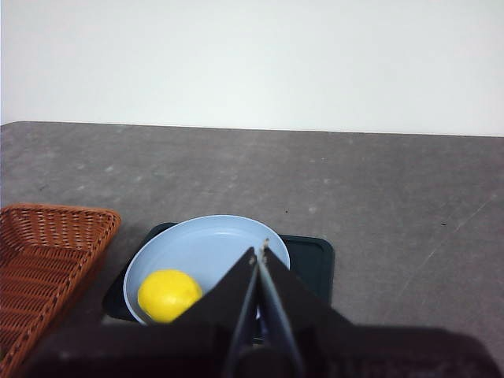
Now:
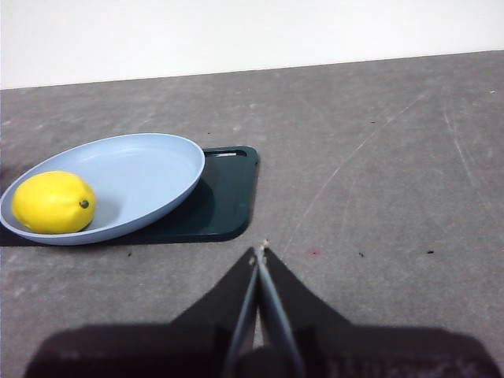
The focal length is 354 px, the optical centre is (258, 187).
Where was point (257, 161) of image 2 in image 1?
[333, 258]
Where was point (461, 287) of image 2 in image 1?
out of view
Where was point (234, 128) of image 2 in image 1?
[310, 209]
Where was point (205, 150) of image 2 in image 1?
[286, 238]
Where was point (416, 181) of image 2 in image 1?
[482, 311]
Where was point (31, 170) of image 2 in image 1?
[145, 248]
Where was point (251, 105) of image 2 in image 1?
[325, 181]
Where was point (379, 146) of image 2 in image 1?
[448, 259]
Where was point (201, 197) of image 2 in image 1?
hidden
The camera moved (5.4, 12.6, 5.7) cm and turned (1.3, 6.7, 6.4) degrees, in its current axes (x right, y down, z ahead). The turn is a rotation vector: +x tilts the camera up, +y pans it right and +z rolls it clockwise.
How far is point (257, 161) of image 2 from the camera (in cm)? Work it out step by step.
Same point in image 1: (333, 258)
Lens distortion: small
Corrected for the turn = (333, 258) rotated by (-1.3, -6.7, -6.4) degrees = (299, 259)
Disparity in y = 259 − 161 = 98 px
Pixels from centre = 259 − 187 = 72 px
Depth = (focal length × move down − pixels from centre × move ahead) / disparity = (354 × 12.6 − 72 × 5.7) / 98 = (4460.4 − 410.4) / 98 = 4050 / 98 = 41.3 cm
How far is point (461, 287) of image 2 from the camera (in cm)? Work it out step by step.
Same point in image 1: out of view, so can't triangulate
Depth ≈ 25.1 cm
